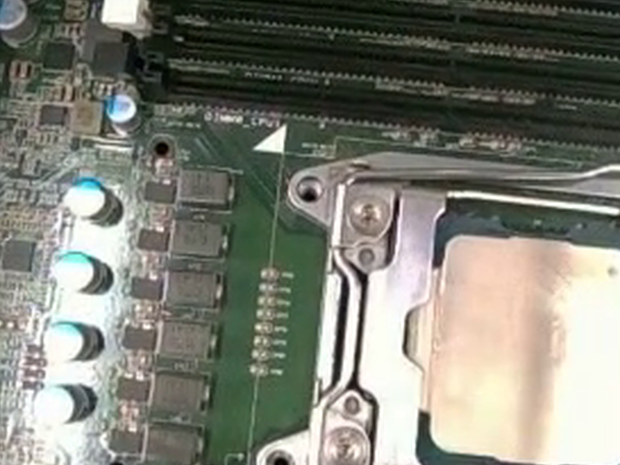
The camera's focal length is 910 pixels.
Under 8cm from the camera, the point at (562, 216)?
Nope.

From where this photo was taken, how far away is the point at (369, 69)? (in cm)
Measured from the camera, the point at (369, 69) is 19.1cm away.

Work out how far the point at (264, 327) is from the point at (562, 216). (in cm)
The 3D distance between the point at (264, 327) and the point at (562, 216) comes to 6.5cm.

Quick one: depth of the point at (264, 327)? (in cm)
In camera coordinates, the point at (264, 327) has a depth of 18.5cm.

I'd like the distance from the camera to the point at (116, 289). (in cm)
The distance between the camera and the point at (116, 289) comes out to 18.6cm.

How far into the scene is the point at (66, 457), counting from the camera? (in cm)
The camera is separated from the point at (66, 457) by 18.2cm.

